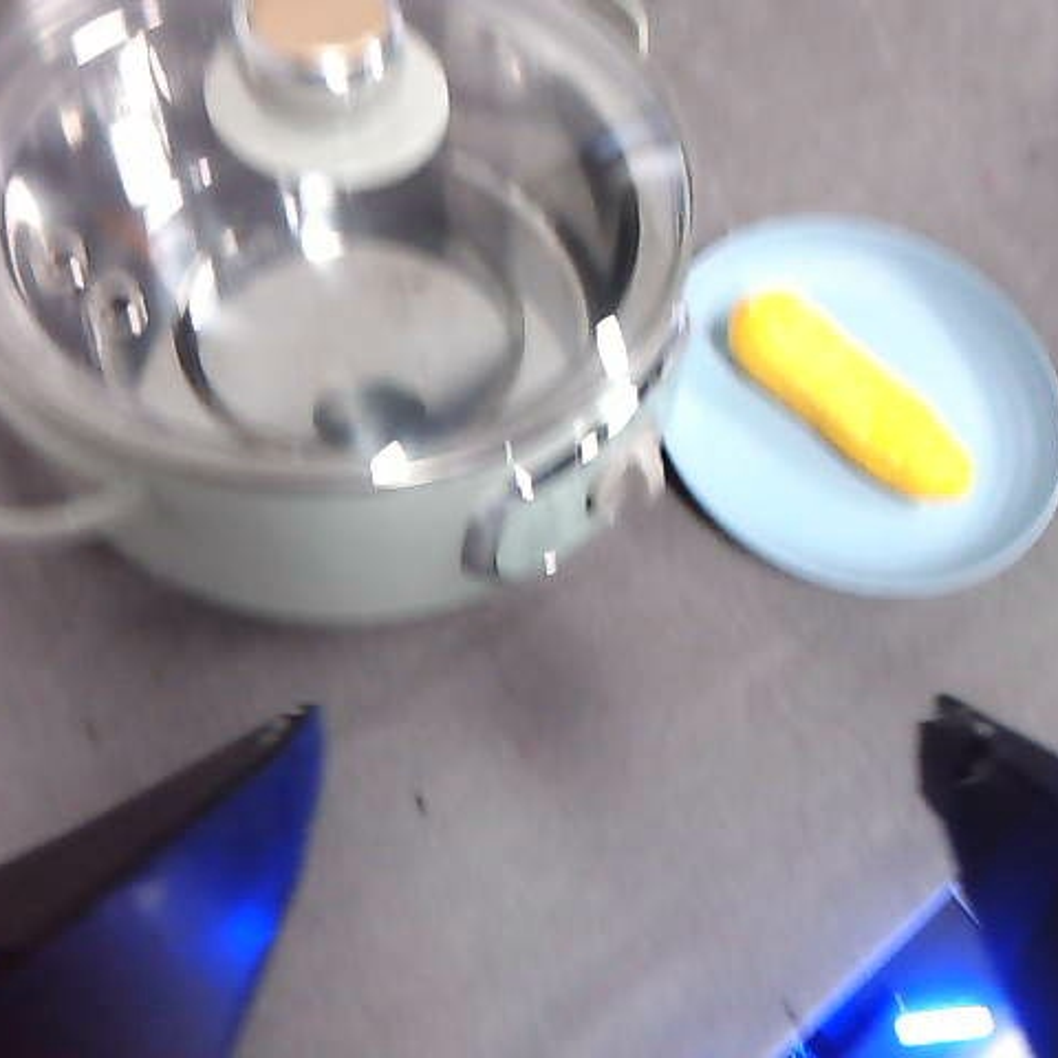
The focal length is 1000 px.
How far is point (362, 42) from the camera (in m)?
0.280
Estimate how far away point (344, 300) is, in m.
0.434
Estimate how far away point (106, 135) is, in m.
0.348
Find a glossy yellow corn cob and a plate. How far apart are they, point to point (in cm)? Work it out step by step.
Glossy yellow corn cob: pixel (825, 375), depth ≈ 45.7 cm
Plate: pixel (772, 483), depth ≈ 45.6 cm
Difference across the image ≈ 5.5 cm
Depth difference = 45.7 − 45.6 = 0.1 cm
Distance = √(difference across the image² + depth difference²) = √(5.5² + 0.1²) = 5.5 cm
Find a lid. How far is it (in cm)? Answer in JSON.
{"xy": [303, 241], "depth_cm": 42.3}
